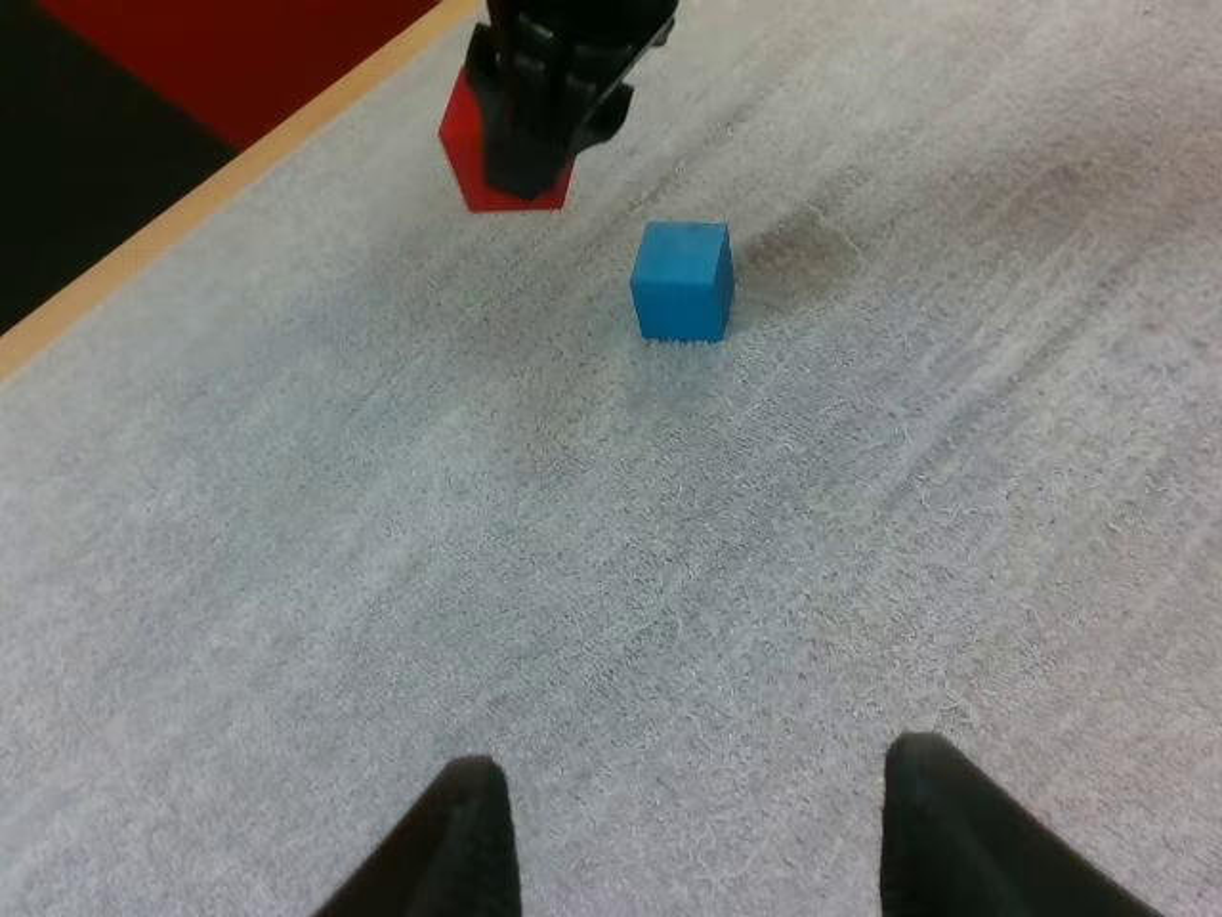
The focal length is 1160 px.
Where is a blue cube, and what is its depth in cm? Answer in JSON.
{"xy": [684, 281], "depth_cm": 51.4}
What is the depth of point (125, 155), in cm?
96.2
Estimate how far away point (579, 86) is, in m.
0.352
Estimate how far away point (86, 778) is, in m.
0.464
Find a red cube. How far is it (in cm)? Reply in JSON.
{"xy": [470, 157], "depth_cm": 38.8}
